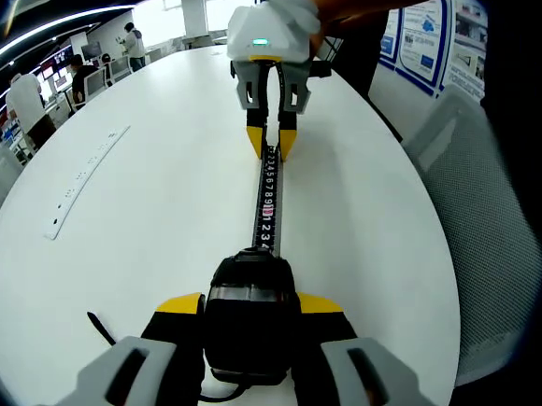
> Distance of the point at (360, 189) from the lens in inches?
9.2
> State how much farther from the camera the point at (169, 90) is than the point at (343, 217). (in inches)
10.5
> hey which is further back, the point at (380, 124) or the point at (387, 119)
point at (387, 119)
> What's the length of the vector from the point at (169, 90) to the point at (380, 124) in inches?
23.3
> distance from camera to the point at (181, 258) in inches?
6.6
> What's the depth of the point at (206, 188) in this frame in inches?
8.7
